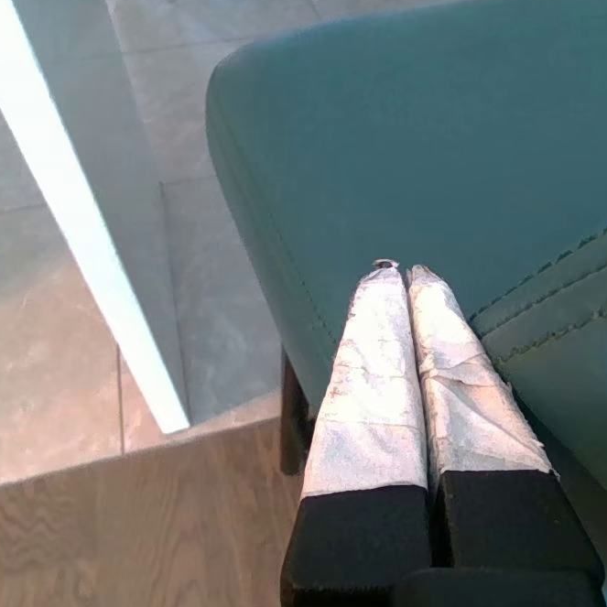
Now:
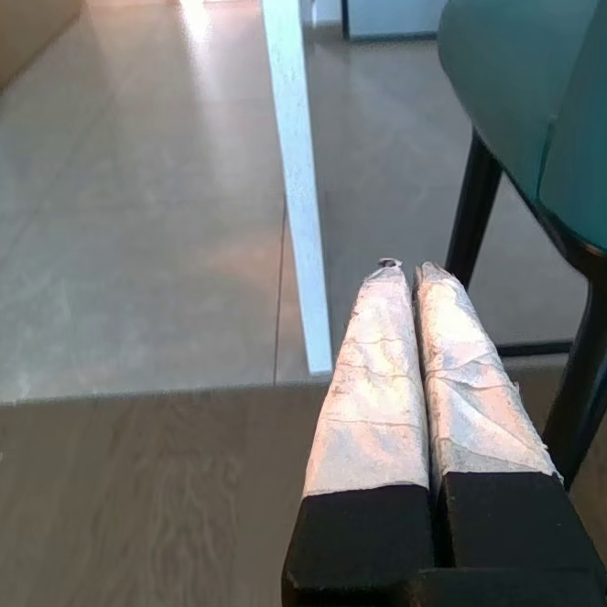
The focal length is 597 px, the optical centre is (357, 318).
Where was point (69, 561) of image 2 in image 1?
out of view
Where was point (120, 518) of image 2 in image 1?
out of view
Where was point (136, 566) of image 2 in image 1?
out of view
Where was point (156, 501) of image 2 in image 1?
out of view
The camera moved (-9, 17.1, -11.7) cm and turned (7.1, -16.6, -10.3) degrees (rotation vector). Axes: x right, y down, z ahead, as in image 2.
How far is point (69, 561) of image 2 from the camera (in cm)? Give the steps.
In image 1: out of view, so can't triangulate
Estimated depth ≈ 78.2 cm
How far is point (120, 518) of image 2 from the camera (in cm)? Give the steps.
In image 1: out of view, so can't triangulate
Estimated depth ≈ 82.4 cm
